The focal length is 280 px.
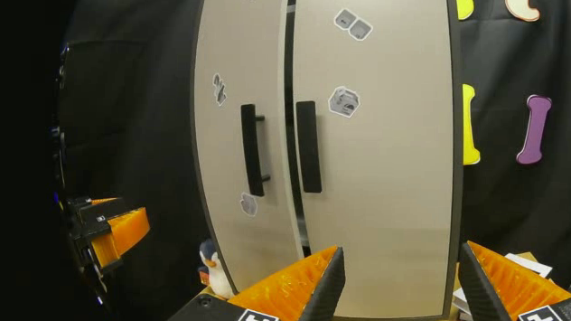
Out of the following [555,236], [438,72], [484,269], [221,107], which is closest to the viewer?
[484,269]

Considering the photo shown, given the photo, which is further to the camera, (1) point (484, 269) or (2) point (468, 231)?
(2) point (468, 231)

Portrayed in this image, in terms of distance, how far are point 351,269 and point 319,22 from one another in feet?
1.45

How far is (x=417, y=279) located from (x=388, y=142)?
271 millimetres

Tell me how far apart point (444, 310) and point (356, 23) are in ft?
1.90

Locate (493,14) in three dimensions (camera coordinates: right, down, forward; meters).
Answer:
(0.618, -0.572, 0.572)

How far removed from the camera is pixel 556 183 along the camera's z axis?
602mm

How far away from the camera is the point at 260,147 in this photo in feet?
1.39

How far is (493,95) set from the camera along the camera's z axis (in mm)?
653

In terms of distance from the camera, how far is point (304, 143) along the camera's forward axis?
0.38 metres

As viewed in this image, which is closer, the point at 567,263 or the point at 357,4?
the point at 357,4

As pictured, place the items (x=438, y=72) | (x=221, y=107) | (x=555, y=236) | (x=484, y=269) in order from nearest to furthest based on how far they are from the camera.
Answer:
1. (x=484, y=269)
2. (x=438, y=72)
3. (x=221, y=107)
4. (x=555, y=236)

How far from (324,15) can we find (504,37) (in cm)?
70.6

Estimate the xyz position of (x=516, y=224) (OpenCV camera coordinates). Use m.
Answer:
(0.812, 0.289, 0.708)

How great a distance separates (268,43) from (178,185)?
0.64m

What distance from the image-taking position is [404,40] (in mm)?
308

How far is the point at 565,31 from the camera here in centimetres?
45.1

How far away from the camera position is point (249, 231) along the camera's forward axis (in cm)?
48.2

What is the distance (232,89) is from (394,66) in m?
0.26

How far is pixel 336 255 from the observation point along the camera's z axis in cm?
14.2

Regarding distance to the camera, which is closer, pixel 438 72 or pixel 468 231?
pixel 438 72

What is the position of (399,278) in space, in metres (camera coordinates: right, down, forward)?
(0.173, 0.229, 0.390)

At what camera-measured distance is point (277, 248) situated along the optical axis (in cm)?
46.3
